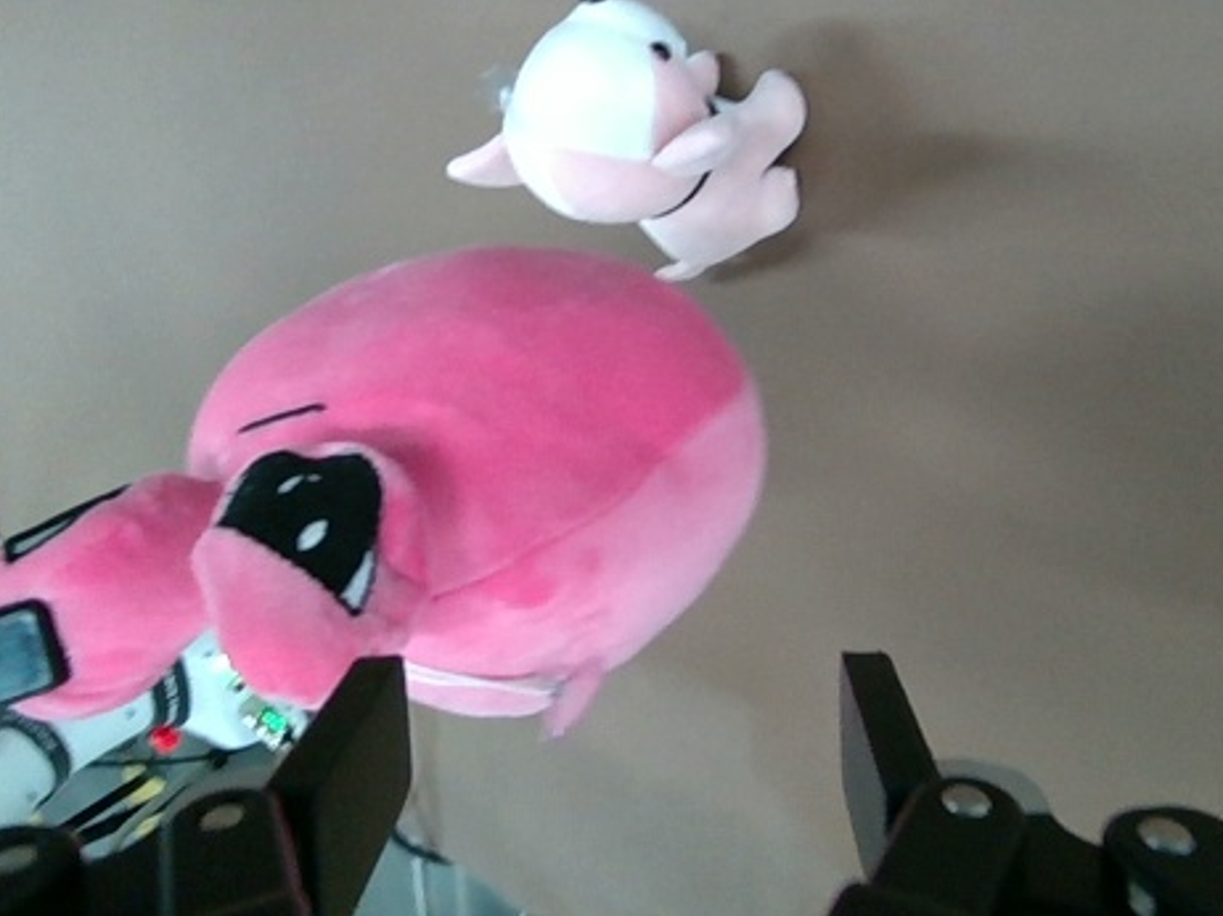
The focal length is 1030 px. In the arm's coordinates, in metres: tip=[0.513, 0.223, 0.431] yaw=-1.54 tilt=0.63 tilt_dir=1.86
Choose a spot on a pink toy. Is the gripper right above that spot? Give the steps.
Pink toy: pixel (620, 131)
Where the gripper would land: (1163, 244)
Offset right in the image ≈ -0.220 m
Offset up in the image ≈ 0.059 m
Image right, in the arm's axes = (cos(yaw), sin(yaw)) = (cos(-1.54), sin(-1.54)) = (0.031, -1.000)
Image up, in the arm's axes = (-sin(yaw), cos(yaw)) = (1.000, 0.031)
Move = offset right × image right + offset up × image up = -0.220 × (0.031, -1.000) + 0.059 × (1.000, 0.031) = (0.052, 0.222) m
Goal = tip + move = (0.513, 0.223) + (0.052, 0.222) = (0.565, 0.445) m
Distance to move = √(0.052² + 0.222²) = 0.228 m
Lined up (within 0.02 m)? 0.228 ≥ 0.02, so no
